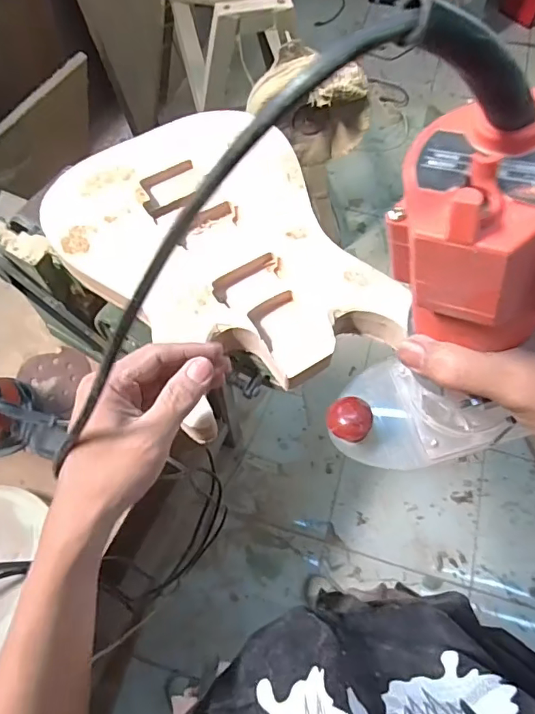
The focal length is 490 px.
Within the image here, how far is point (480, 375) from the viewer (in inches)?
9.40

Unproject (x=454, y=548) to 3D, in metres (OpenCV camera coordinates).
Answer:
(0.508, 0.521, 1.337)

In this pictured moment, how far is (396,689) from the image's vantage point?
0.335 m

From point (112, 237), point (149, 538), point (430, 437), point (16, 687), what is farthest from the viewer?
point (149, 538)

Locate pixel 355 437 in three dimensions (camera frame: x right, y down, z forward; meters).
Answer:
(0.064, 0.058, 0.354)

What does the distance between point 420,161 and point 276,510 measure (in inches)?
50.90

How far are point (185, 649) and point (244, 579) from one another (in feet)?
0.701

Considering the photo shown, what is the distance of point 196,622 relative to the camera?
49.13 inches

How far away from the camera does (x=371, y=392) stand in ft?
1.283

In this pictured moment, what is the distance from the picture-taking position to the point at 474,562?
131.7 centimetres

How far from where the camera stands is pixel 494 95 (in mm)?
162

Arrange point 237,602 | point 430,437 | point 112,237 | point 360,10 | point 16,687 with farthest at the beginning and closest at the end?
point 360,10
point 237,602
point 112,237
point 430,437
point 16,687

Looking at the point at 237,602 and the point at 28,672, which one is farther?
the point at 237,602

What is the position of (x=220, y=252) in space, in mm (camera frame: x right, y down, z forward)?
(-51, -113, 530)

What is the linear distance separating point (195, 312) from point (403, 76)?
221.8 centimetres

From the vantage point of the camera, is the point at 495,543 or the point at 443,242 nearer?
the point at 443,242

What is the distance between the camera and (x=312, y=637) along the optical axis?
38.0 cm

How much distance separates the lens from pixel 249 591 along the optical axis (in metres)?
1.280

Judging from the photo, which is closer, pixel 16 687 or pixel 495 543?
pixel 16 687

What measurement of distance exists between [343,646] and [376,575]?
0.995 meters

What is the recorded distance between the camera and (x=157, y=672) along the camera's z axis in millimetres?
1206

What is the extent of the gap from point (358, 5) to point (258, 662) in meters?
2.687

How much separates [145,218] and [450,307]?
422 mm
